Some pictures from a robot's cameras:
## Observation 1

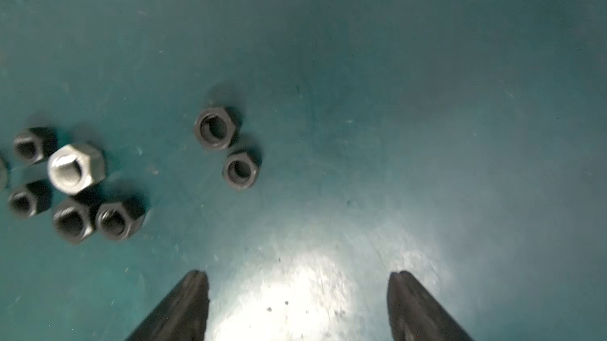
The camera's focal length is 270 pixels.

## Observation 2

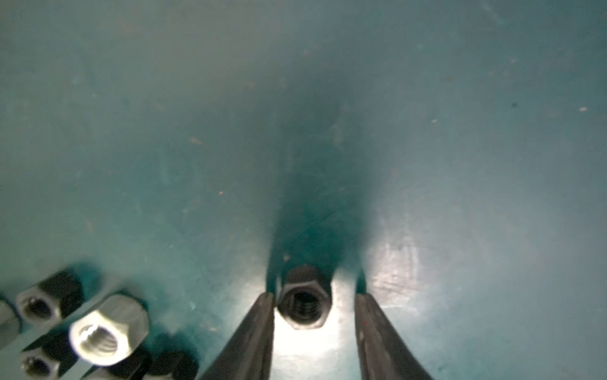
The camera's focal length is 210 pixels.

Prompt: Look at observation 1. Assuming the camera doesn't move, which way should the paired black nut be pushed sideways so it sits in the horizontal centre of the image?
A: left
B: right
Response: B: right

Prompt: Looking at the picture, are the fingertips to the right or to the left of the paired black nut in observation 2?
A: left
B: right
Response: B: right

